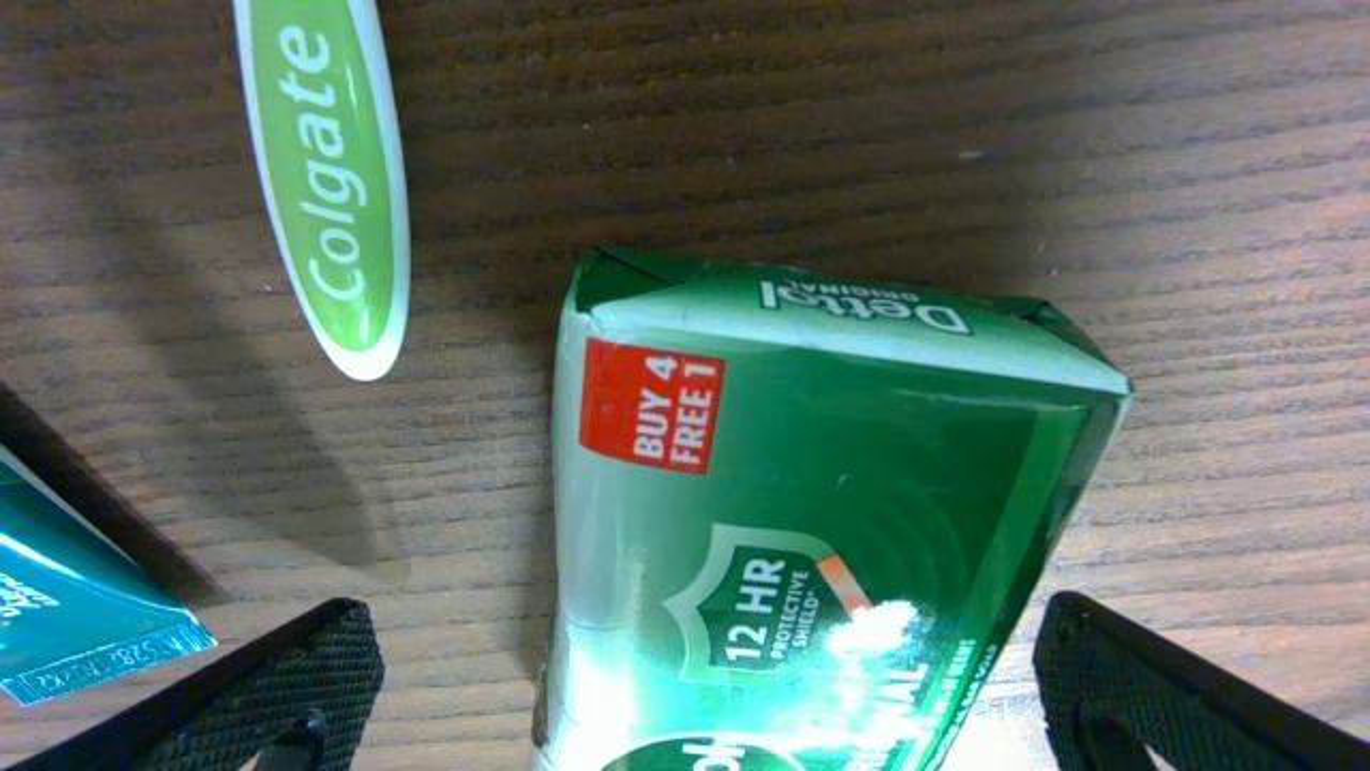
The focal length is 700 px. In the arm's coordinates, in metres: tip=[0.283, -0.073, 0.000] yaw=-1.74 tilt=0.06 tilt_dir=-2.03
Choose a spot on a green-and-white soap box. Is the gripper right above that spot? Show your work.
Green-and-white soap box: pixel (825, 560)
Spot straight below the gripper: (683, 633)
Error right in the image ≈ 0.013 m
Error up in the image ≈ 0.027 m
Image right, in the arm's axes = (cos(yaw), sin(yaw)) = (cos(-1.74), sin(-1.74)) = (-0.168, -0.986)
Image up, in the arm's axes = (-sin(yaw), cos(yaw)) = (0.986, -0.168)
Move = error right × image right + error up × image up = 0.013 × (-0.168, -0.986) + 0.027 × (0.986, -0.168) = (0.024, -0.017) m
Goal = tip + move = (0.283, -0.073) + (0.024, -0.017) = (0.307, -0.090) m
Distance to move = √(0.024² + (-0.017)²) = 0.029 m
Lined up (within 0.02 m)? 0.029 ≥ 0.02, so no
